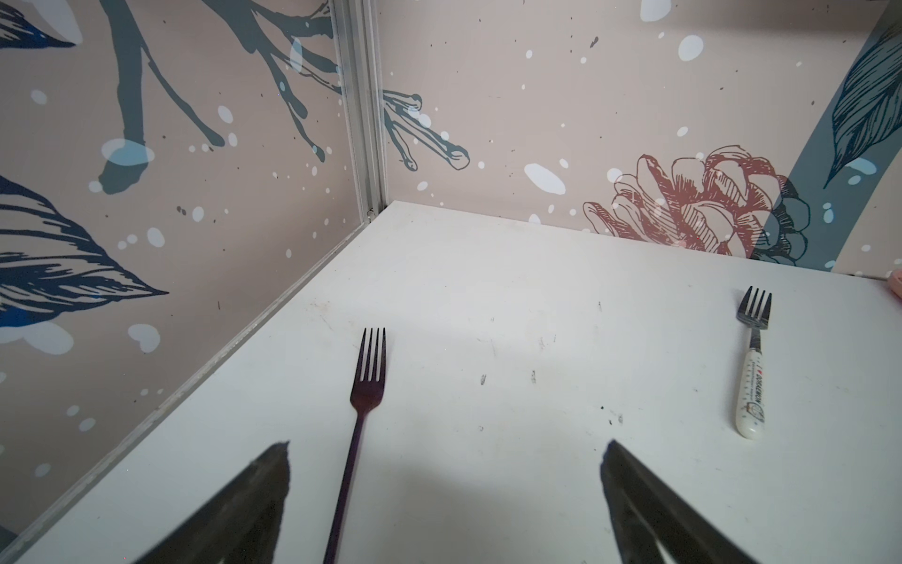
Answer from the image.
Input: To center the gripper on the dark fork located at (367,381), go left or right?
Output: Left
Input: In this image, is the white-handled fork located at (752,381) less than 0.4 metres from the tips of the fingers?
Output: Yep
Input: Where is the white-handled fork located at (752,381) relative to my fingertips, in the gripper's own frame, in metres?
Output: 0.23 metres right, then 0.09 metres down, then 0.12 metres forward
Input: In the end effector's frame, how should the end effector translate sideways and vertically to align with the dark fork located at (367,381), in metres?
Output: 0.06 metres left, then 0.09 metres down
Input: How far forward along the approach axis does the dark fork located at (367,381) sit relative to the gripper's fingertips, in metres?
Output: 0.12 metres
